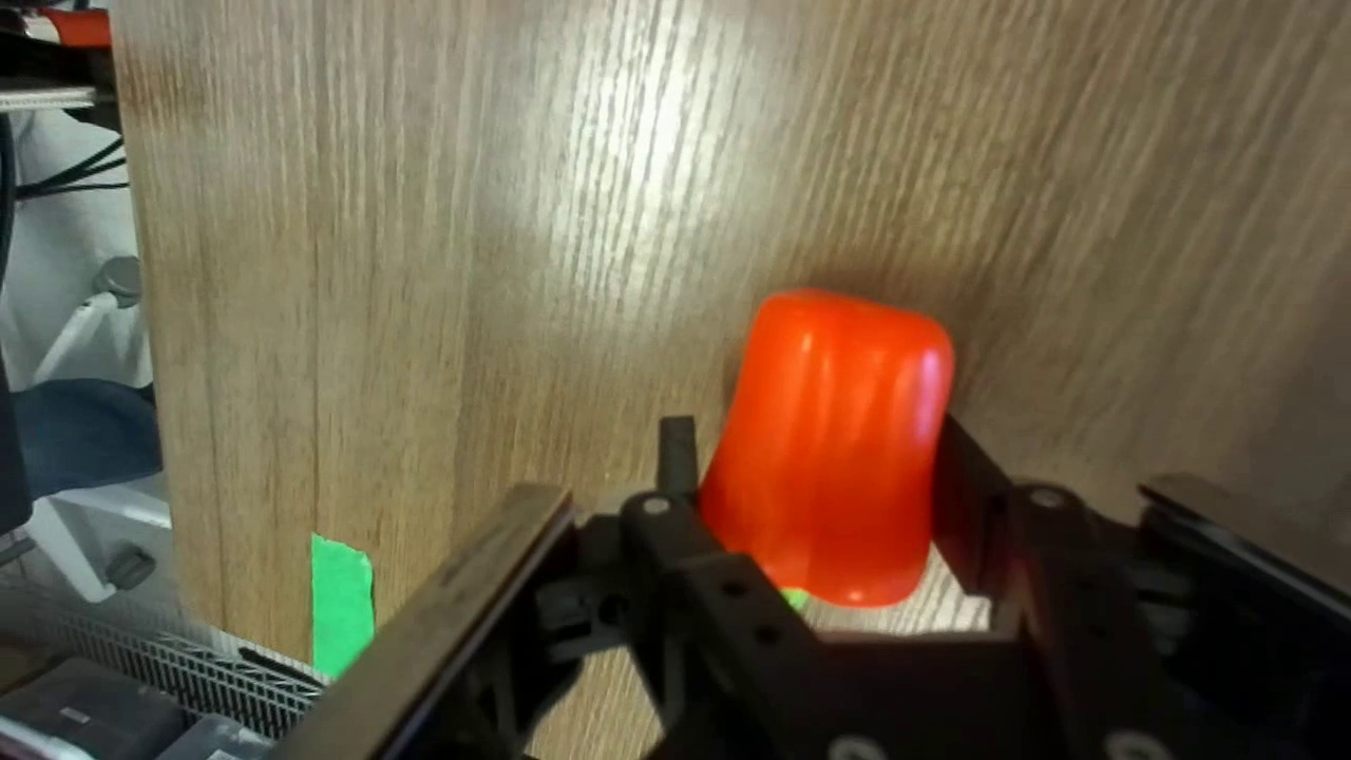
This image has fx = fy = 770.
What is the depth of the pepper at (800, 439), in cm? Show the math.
Real size ≈ 4.1 cm
Opposite edges: (726, 420), (932, 474)
Size in the image = √((932 - 726)² + (474 - 420)²) = 213 px
Distance = focal length · real size / size in the image = 770 · 4.1 / 213 = 14.8 cm
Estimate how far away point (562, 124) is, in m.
0.17
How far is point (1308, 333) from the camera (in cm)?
14.9
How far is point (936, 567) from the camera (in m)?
0.19
